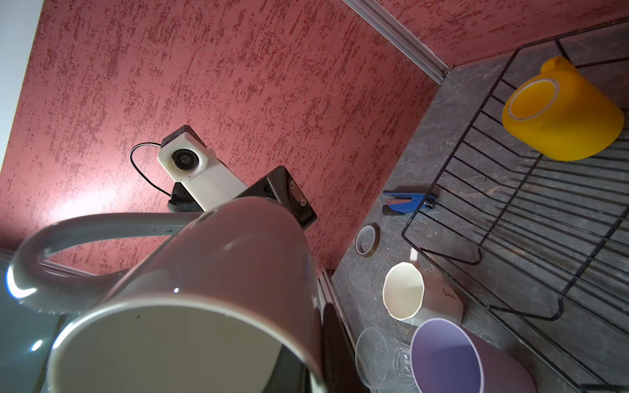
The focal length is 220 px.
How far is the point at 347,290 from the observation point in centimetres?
65.2

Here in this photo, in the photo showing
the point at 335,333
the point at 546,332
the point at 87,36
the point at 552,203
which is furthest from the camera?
the point at 87,36

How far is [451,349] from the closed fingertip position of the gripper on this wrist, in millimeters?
318

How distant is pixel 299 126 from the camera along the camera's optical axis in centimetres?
67.0

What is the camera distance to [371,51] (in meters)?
0.651

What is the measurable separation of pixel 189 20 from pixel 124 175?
1.389 ft

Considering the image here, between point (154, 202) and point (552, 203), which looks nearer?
point (552, 203)

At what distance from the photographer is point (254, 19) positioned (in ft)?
1.888

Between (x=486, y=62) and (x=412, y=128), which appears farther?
(x=412, y=128)

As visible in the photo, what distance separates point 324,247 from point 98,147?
71.7 cm

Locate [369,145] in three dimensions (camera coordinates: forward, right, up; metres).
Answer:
(0.729, 0.194, 0.142)

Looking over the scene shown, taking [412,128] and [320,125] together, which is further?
[412,128]

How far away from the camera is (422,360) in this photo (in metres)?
0.283

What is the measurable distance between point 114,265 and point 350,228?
76.3 cm

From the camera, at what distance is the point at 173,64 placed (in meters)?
0.568

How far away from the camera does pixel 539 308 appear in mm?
291

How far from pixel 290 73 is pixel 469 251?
0.584 meters

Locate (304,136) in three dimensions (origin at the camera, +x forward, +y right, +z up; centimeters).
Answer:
(68.0, -2.0, 15.7)

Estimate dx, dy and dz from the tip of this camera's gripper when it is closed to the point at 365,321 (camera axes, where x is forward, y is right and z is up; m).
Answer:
(0.449, 0.136, -0.250)

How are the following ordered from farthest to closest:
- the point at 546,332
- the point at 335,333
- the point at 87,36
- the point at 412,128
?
the point at 412,128 > the point at 87,36 > the point at 546,332 > the point at 335,333

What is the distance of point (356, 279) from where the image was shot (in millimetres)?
640

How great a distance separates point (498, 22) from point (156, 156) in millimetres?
872

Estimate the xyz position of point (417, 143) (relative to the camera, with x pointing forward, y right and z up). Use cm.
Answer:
(64.1, 31.1, 13.0)

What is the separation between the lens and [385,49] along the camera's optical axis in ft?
2.155

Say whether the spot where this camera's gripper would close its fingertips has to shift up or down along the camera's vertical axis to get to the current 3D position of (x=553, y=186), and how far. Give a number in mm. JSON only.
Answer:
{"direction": "up", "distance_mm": 56}

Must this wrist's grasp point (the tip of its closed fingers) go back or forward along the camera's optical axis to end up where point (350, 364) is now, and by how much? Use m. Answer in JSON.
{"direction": "back", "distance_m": 0.031}

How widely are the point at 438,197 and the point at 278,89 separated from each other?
0.495m
